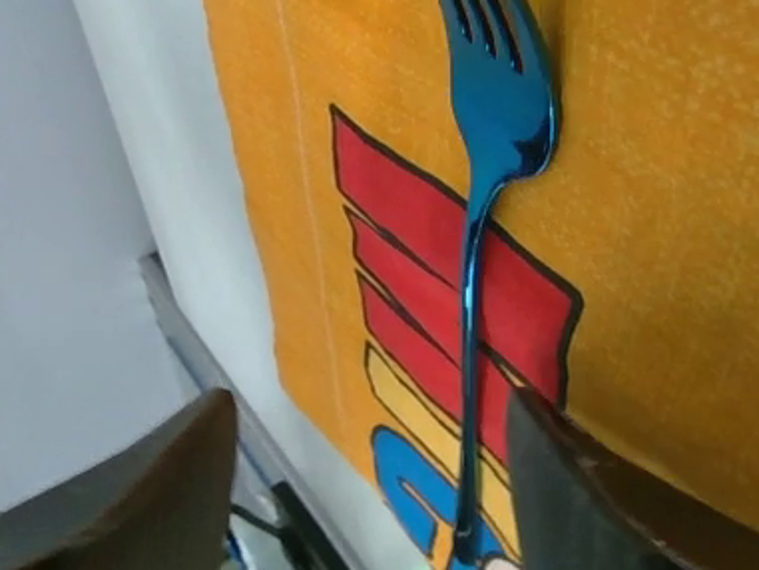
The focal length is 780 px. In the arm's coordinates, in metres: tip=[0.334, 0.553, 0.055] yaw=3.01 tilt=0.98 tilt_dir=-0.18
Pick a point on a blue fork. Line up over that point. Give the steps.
Blue fork: at (471, 234)
Where the gripper would land: (473, 338)
Gap right in the image ~ -0.004 m
Gap up in the image ~ 0.027 m
Image right, in the arm's axes = (cos(yaw), sin(yaw)) = (cos(3.01), sin(3.01)) = (-0.991, 0.131)
Image up, in the arm's axes = (-sin(yaw), cos(yaw)) = (-0.131, -0.991)
Move = gap right * image right + gap up * image up = -0.004 * (-0.991, 0.131) + 0.027 * (-0.131, -0.991) = (0.000, -0.027) m
Target = tip + move = (0.334, 0.553) + (0.000, -0.027) = (0.334, 0.526) m
Distance to move = sqrt(0.000**2 + (-0.027)**2) = 0.027 m
Lined up already (within 0.02 m)? 0.027 >= 0.02, so no
